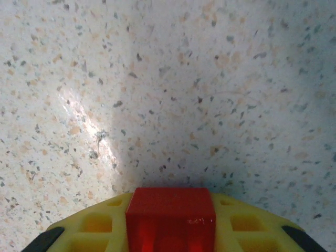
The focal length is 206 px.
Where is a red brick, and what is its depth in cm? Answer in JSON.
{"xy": [170, 215], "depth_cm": 7.1}
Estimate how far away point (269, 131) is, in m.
0.087
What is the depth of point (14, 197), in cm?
10.5
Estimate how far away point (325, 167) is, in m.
0.088
